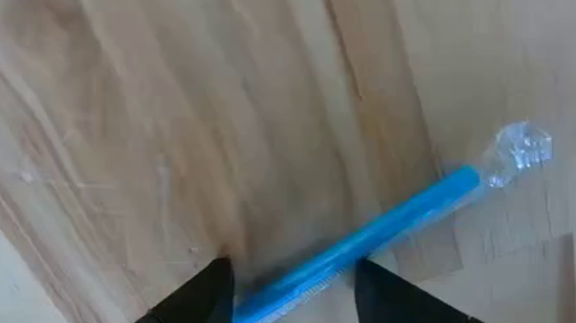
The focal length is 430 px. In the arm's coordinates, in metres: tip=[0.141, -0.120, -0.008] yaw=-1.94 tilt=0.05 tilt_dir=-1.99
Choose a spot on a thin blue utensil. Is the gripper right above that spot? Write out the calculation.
Thin blue utensil: pixel (380, 233)
Going straight down, the gripper lands at: (303, 285)
Offset right in the picture ≈ 0.018 m
Offset up in the picture ≈ 0.015 m
Picture right, in the arm's axes = (cos(yaw), sin(yaw)) = (cos(-1.94), sin(-1.94)) = (-0.361, -0.933)
Picture up, in the arm's axes = (-sin(yaw), cos(yaw)) = (0.933, -0.361)
Move = offset right × picture right + offset up × picture up = 0.018 × (-0.361, -0.933) + 0.015 × (0.933, -0.361) = (0.007, -0.022) m
Target = tip + move = (0.141, -0.120) + (0.007, -0.022) = (0.148, -0.142) m
Distance to move = √(0.007² + (-0.022)²) = 0.023 m
Lined up (within 0.02 m)? 0.023 ≥ 0.02, so no
